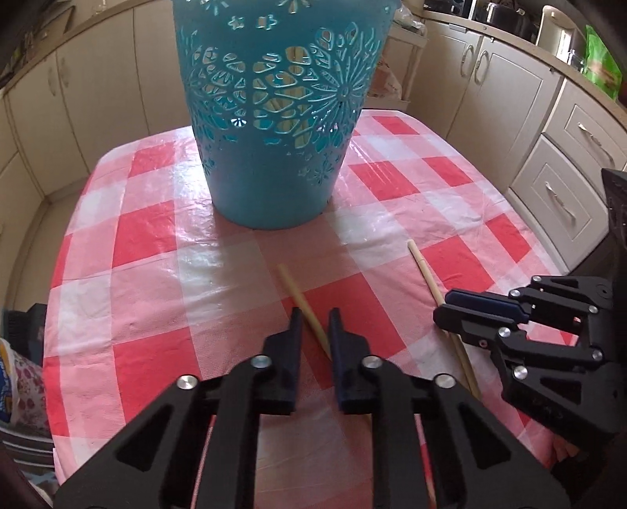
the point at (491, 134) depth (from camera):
0.568 m.
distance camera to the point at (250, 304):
0.136 m.
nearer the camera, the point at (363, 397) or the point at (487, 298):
The point at (363, 397).
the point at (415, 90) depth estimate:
0.821 m.
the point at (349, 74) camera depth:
0.090 m.
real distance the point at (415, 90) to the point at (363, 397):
1.170 m.
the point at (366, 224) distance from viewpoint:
0.185 m.
